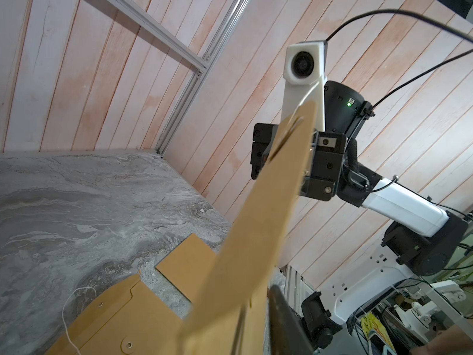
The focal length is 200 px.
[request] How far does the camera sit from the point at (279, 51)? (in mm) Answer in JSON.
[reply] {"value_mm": 722}
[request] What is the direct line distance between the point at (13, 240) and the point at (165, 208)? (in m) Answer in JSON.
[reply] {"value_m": 0.309}
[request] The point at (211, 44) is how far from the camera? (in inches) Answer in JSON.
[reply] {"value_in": 29.8}
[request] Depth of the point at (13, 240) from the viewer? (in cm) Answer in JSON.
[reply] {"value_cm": 33.6}
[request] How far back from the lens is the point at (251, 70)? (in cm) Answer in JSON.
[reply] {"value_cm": 76.2}
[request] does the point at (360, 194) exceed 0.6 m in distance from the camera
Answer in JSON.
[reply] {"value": false}
